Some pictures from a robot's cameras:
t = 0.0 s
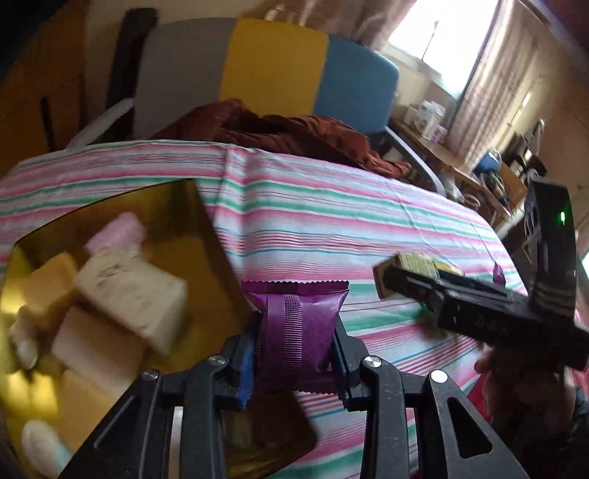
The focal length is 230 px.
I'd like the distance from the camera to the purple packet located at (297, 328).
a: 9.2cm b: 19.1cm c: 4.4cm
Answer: a
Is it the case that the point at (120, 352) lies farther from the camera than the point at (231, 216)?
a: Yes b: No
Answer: b
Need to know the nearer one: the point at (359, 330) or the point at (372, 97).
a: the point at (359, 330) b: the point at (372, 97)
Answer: a
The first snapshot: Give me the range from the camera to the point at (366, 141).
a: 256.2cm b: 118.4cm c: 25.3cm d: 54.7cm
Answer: d
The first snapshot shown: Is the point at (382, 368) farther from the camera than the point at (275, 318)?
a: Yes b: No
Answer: b
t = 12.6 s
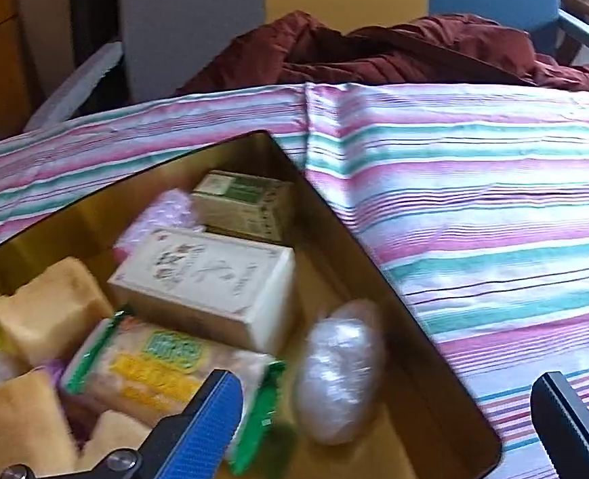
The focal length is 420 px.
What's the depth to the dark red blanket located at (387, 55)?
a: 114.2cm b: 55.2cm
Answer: b
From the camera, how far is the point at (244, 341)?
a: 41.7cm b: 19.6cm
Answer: b
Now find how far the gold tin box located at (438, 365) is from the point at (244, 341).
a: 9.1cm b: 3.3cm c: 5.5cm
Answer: a
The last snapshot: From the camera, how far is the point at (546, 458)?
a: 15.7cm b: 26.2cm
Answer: a
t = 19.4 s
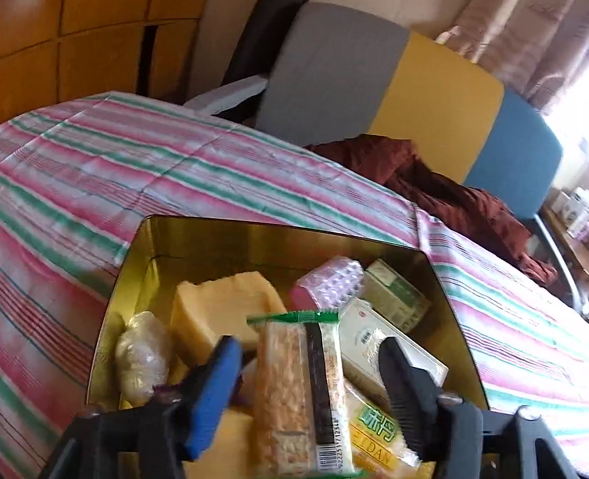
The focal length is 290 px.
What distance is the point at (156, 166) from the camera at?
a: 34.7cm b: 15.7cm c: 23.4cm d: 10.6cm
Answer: a
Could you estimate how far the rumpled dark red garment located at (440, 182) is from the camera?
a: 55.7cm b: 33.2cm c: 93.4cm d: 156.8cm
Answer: a
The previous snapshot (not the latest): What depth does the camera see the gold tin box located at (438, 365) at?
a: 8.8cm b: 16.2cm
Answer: b
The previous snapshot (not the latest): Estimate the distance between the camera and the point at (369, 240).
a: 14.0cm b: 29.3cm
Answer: b
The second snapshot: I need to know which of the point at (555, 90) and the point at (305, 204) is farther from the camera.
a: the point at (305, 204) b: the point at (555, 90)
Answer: b
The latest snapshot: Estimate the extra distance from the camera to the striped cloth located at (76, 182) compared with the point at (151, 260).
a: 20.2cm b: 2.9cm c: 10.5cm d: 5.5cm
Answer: d
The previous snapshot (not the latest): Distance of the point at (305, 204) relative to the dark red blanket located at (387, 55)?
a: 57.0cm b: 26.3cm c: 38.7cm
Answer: c
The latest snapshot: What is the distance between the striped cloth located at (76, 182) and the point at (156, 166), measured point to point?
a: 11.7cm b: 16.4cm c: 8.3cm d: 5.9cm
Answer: a
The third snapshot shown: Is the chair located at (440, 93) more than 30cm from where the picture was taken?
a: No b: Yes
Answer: b
